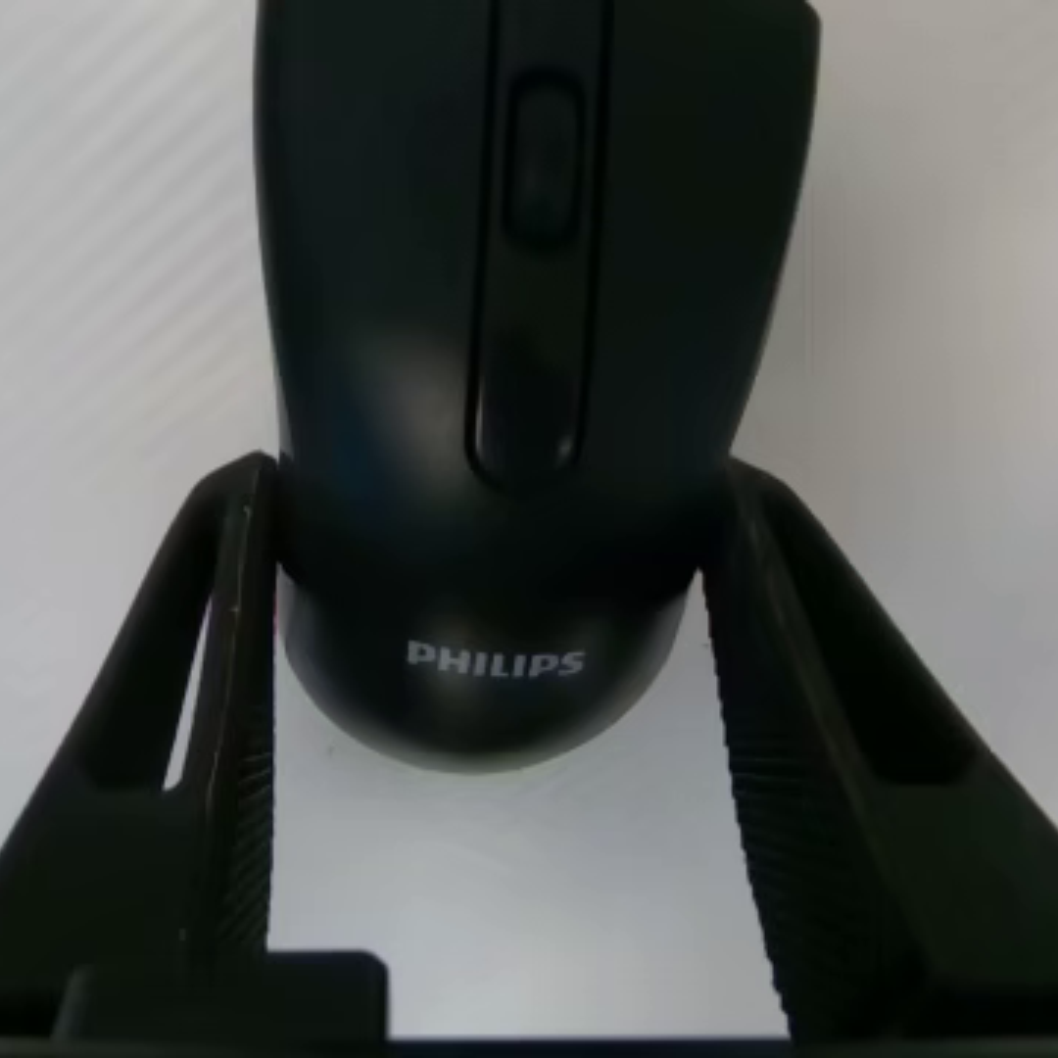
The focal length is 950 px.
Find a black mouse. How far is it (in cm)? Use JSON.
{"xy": [533, 151], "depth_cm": 8.9}
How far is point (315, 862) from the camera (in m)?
0.197
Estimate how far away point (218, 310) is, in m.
0.151
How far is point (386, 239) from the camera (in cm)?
9.2
